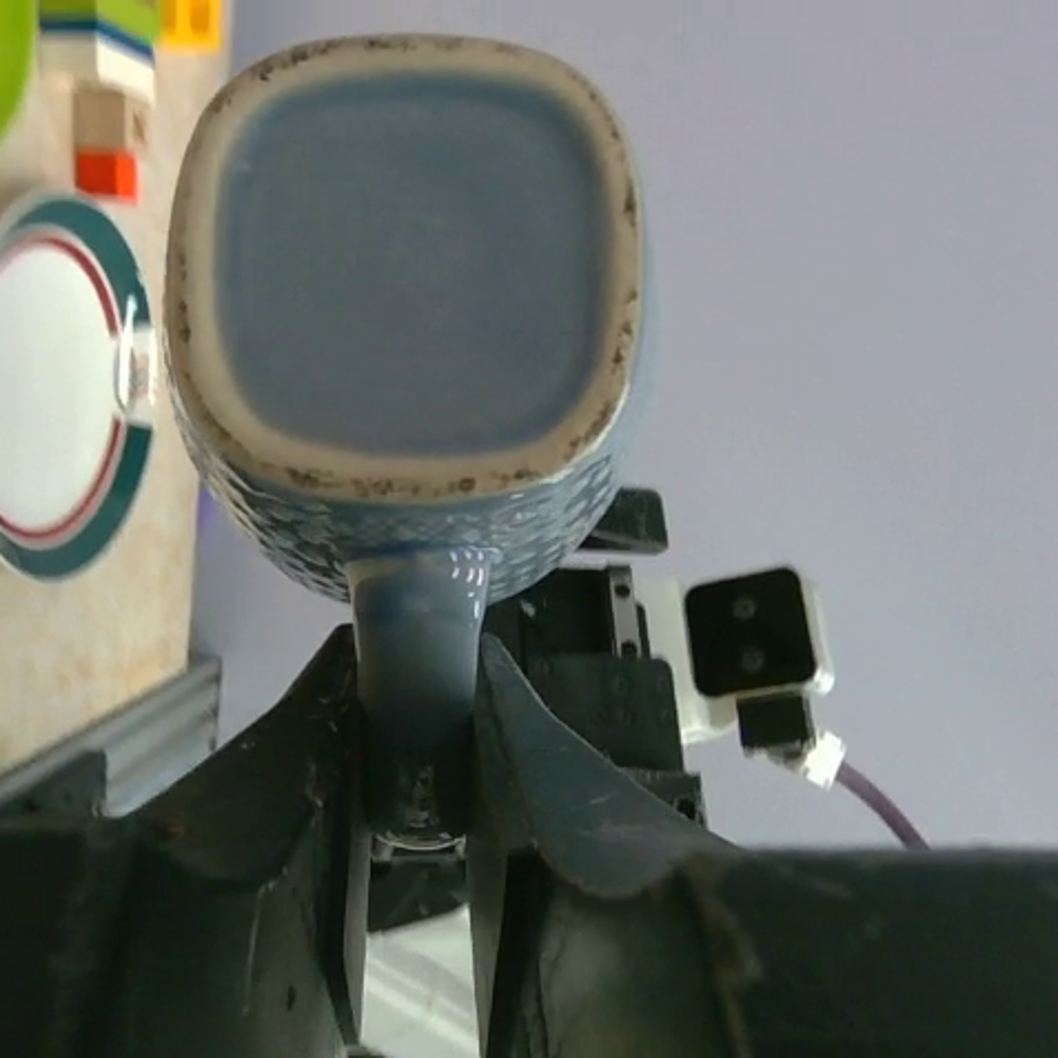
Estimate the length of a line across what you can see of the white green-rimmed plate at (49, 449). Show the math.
Actual size ≈ 20.0 cm
Opposite edges: (35, 576), (81, 195)
Size in pixels = √((81 - 35)² + (576 - 195)²) = 384 px
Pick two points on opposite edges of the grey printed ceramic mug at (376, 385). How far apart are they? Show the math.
Actual size ≈ 4.1 cm
Opposite edges: (171, 377), (632, 396)
Size in pixels = √((632 - 171)² + (396 - 377)²) = 461 px
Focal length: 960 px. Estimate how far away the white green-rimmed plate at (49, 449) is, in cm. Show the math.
Distance = focal length × actual size / size in pixels = 960 × 20.0 / 384 = 50.0 cm
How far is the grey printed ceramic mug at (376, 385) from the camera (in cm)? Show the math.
Distance = focal length × actual size / size in pixels = 960 × 4.1 / 461 = 8.5 cm
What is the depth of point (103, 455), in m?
0.565
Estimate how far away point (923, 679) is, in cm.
72.1
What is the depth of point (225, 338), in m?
0.084
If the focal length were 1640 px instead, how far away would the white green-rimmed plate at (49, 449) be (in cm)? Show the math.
Distance = focal length × actual size / size in pixels = 1640 × 20.0 / 384 = 85.4 cm
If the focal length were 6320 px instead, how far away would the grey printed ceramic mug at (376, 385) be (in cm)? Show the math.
Distance = focal length × actual size / size in pixels = 6320 × 4.1 / 461 = 56.2 cm
